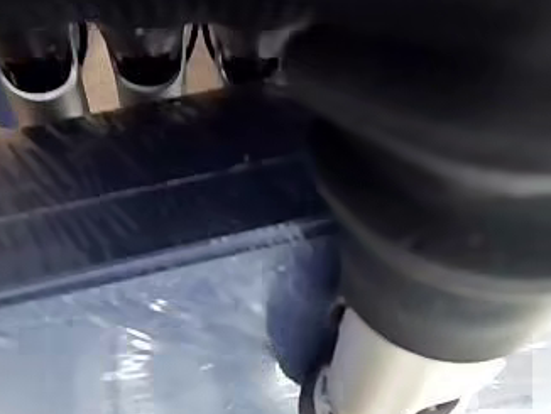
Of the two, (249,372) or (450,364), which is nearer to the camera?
(450,364)

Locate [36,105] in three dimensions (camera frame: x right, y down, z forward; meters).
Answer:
(-0.059, -0.025, 0.128)

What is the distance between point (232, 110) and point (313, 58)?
51 mm

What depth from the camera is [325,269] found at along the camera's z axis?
0.283 ft

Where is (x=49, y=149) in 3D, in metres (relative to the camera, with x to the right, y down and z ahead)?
(-0.043, -0.011, 0.097)

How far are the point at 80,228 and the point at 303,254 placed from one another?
37 mm

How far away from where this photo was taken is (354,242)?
69 mm

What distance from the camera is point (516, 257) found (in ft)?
0.181

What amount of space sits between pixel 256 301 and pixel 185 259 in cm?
1.6

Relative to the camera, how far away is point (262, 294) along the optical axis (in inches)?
3.40

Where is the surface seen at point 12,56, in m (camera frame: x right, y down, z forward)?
(-0.054, -0.031, 0.108)

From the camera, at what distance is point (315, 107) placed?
0.197 feet

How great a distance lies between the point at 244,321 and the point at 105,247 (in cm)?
2.7

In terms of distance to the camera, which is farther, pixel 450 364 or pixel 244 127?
pixel 244 127

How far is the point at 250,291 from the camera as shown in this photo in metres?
0.085

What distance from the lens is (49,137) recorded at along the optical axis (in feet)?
0.328

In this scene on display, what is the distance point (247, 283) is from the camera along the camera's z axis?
8.4 centimetres

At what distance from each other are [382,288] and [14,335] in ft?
0.189

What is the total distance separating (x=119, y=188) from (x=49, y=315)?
0.025m

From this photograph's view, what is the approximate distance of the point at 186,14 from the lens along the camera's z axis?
0.064 metres
